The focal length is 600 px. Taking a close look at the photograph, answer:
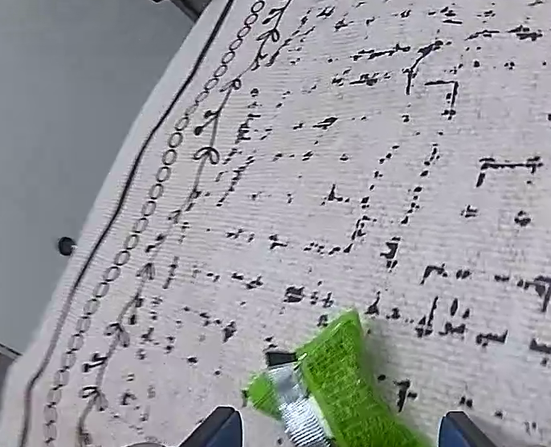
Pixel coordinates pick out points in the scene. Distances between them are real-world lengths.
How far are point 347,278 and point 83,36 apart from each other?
4.205ft

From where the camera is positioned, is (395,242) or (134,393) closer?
(395,242)

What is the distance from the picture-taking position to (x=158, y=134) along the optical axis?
371 mm

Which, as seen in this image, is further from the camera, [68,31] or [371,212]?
[68,31]

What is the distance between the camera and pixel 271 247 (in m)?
0.249

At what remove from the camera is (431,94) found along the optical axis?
22.7cm

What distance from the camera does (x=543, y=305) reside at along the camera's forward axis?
155 mm

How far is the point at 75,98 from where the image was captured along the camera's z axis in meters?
1.312

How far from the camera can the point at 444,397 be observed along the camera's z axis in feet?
0.538

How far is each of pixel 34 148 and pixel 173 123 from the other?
3.324ft

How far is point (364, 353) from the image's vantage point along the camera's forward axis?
181mm

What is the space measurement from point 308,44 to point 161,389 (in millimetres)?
186

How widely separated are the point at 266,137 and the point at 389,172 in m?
0.091

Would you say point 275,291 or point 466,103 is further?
point 275,291

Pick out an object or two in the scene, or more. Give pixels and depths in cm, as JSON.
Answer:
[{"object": "crumpled bright green snack packet", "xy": [344, 414], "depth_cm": 14.6}]

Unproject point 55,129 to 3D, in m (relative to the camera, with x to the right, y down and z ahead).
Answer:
(-0.497, -0.217, 1.281)

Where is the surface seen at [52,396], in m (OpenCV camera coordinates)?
(-0.128, 0.095, 0.313)

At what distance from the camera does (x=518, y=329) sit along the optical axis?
0.157 meters
